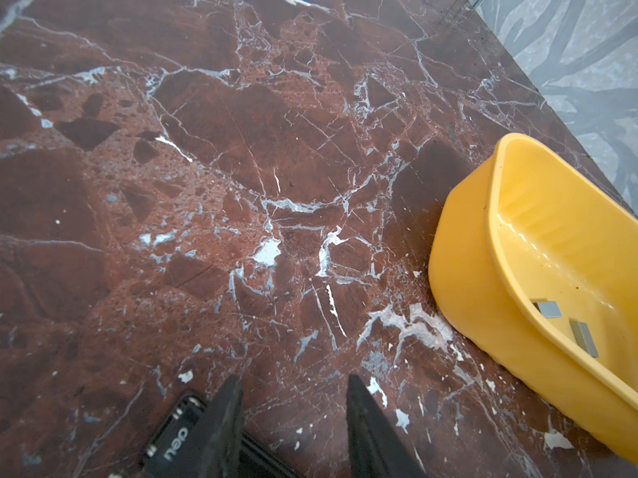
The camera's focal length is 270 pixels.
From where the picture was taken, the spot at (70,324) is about 0.115 m away.
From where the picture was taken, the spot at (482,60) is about 0.455 m away.
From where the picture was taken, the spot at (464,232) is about 0.189 m away.
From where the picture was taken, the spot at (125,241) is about 0.139 m away.
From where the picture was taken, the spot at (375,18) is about 0.364 m away.
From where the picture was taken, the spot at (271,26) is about 0.267 m away.
